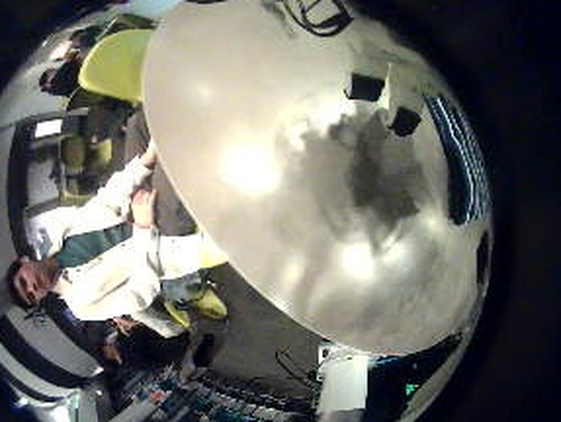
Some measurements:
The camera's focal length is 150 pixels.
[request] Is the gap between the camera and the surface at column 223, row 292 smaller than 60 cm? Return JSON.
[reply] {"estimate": false}
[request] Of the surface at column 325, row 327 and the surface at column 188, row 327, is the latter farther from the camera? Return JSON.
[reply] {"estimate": true}
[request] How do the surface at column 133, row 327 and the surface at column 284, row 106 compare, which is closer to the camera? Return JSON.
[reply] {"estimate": "surface at column 284, row 106"}
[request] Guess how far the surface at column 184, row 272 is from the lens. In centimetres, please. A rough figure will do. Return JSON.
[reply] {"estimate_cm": 51}
